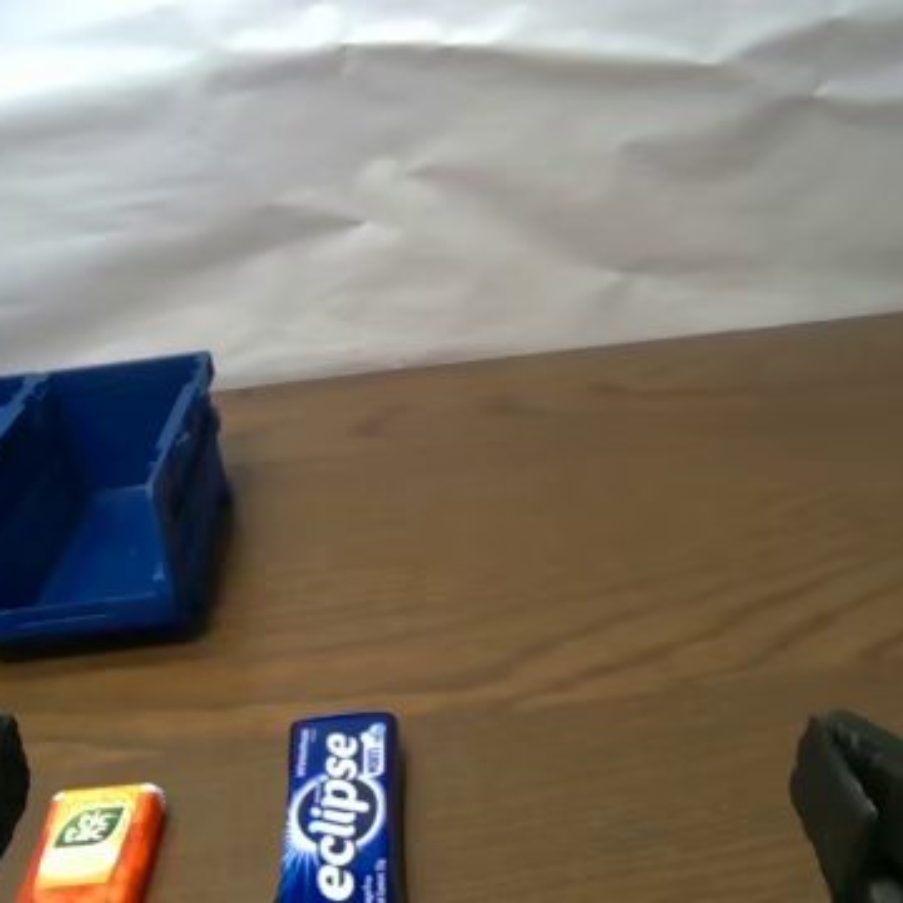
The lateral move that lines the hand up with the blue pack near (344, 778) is 2.8 centimeters left.
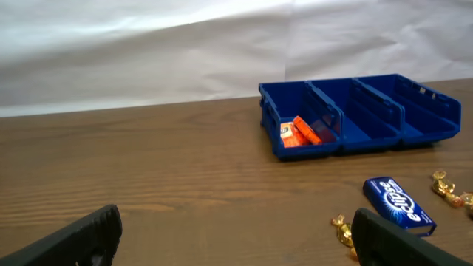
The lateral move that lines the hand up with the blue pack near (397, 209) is 18.5 centimeters right.
